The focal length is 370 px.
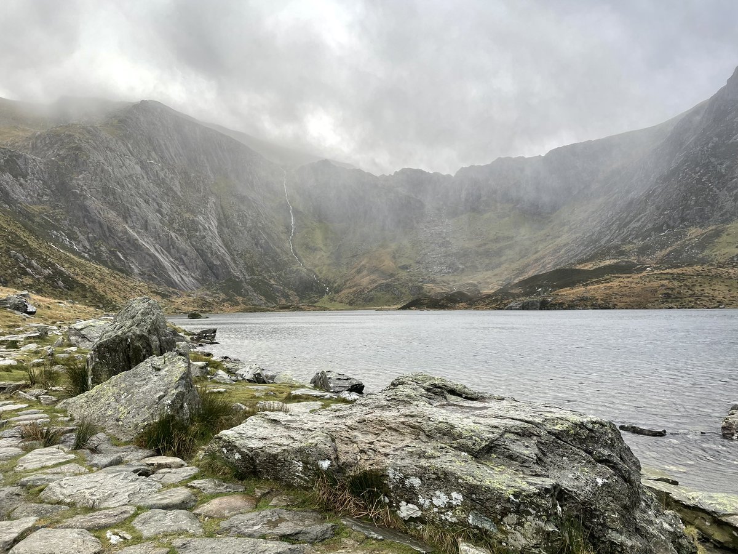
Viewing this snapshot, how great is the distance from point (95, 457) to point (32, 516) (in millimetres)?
2861

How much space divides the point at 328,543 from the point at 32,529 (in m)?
3.78

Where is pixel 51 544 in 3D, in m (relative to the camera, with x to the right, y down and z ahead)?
(-3.66, 3.08, 4.27)

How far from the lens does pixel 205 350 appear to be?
4709 cm

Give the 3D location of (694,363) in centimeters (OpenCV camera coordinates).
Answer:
(3268, 867, 3722)

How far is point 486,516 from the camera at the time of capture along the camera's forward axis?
204 inches

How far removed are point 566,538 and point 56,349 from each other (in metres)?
27.5

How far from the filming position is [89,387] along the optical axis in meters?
13.4

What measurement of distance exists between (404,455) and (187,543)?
331cm

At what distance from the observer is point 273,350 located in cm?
5219

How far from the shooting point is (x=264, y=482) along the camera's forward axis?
672cm

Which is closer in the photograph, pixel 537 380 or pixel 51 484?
pixel 51 484

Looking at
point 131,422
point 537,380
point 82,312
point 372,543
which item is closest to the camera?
point 372,543

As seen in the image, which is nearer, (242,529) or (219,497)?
(242,529)

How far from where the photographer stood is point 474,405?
8125mm

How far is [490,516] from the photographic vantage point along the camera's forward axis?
203 inches

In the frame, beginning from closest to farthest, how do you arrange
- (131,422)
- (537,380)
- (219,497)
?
(219,497) < (131,422) < (537,380)

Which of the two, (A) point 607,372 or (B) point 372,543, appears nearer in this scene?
(B) point 372,543

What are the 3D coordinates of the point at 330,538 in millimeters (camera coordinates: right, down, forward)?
(-520, 3539, 5016)

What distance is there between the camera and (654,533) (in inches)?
230

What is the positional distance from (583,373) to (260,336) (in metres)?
60.6

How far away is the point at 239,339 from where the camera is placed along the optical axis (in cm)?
7106

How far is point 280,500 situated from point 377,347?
49908 mm
